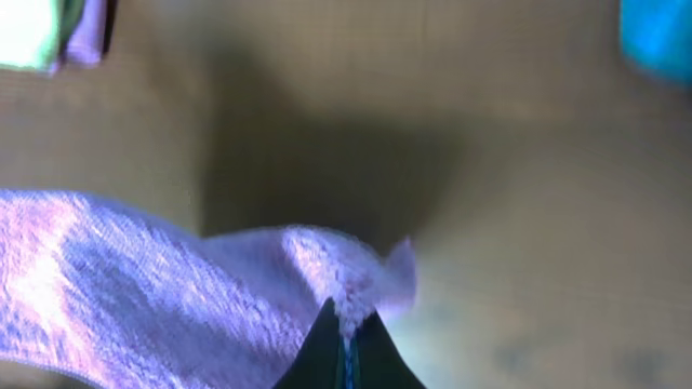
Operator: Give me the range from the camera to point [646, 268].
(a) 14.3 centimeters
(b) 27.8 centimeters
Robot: b
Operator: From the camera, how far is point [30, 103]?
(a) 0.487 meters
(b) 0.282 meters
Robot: a
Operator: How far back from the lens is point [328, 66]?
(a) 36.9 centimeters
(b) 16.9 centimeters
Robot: a
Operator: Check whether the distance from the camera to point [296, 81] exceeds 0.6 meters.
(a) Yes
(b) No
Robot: b
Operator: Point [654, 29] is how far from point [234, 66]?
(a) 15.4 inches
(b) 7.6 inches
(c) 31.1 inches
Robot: a
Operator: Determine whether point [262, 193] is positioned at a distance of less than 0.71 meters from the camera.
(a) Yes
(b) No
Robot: a
